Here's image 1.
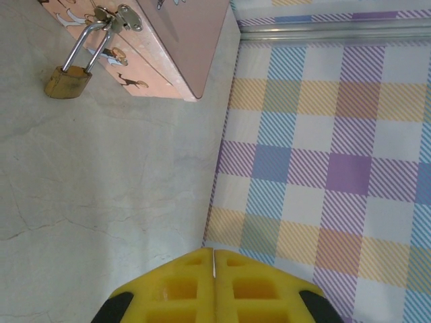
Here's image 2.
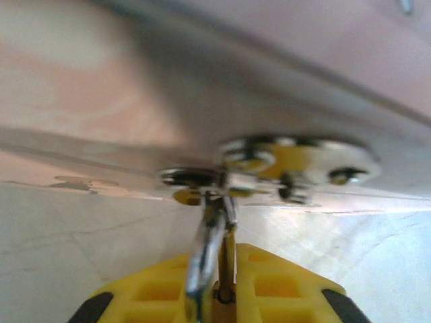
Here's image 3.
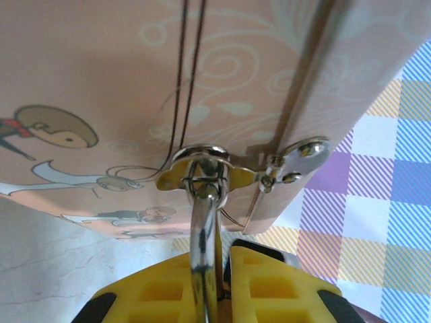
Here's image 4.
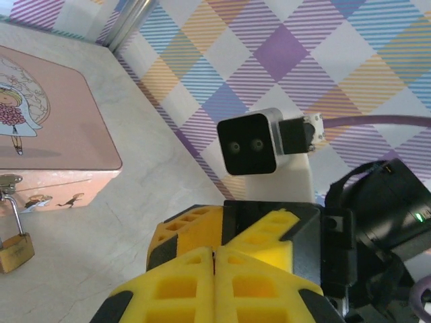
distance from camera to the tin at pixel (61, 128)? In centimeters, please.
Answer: About 28.9 cm.
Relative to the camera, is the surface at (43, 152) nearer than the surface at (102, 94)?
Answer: Yes.
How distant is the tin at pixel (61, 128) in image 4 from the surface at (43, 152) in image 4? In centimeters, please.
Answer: About 4.3 cm.
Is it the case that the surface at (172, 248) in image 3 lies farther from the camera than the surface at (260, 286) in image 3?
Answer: Yes.
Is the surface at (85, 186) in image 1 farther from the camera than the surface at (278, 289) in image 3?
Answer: Yes.
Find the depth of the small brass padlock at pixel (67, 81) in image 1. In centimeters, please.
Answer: About 20.5 cm.
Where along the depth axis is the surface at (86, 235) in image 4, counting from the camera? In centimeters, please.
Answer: About 32.7 cm.
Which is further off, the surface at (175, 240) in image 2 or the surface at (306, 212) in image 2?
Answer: The surface at (306, 212) in image 2.
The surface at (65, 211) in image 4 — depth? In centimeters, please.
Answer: About 32.9 cm.
